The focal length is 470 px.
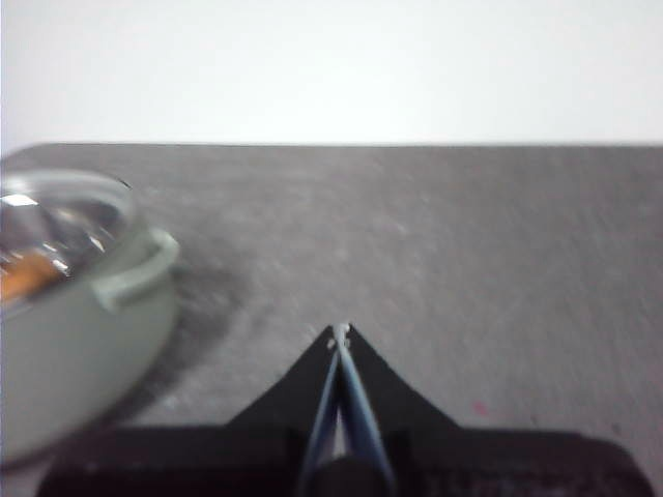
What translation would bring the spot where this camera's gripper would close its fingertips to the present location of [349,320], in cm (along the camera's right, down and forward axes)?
(0.9, 4.3, 30.2)

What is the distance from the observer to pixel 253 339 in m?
0.43

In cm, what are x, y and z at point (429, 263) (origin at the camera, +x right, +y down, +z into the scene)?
(9.6, 1.8, 49.8)

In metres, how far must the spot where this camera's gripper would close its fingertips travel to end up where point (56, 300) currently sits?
0.24

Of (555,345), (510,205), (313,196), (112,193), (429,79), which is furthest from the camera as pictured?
(429,79)

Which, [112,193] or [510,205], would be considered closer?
[112,193]

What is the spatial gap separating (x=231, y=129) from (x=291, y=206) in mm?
306

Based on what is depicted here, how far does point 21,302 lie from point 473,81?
0.65 m

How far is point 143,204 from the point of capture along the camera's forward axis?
0.69 m

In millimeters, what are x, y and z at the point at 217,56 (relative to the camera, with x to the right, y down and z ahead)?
(-206, -320, 786)

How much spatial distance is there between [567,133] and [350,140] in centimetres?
34.3

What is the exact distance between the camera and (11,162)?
2.983 feet

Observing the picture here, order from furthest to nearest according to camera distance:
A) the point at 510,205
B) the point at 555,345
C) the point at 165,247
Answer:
the point at 510,205 → the point at 555,345 → the point at 165,247

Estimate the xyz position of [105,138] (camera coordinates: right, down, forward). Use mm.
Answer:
(-469, -218, 940)

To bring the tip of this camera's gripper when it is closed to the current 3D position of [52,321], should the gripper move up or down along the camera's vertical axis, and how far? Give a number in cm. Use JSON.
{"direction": "down", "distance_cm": 2.1}

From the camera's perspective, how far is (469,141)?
0.76m

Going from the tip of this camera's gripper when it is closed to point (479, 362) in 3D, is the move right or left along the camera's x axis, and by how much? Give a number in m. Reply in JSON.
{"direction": "right", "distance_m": 0.113}

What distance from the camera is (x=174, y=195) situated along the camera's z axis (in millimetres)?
703

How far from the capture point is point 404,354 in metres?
0.39

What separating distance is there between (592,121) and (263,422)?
76.4 cm

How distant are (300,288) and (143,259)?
0.568 ft

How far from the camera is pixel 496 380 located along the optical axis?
36.3 centimetres

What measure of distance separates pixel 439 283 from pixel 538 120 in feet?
1.30

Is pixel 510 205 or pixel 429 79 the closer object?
pixel 510 205

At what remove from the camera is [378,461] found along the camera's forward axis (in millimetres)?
78

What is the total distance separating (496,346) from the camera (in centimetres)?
39.1

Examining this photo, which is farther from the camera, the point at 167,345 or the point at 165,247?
the point at 167,345
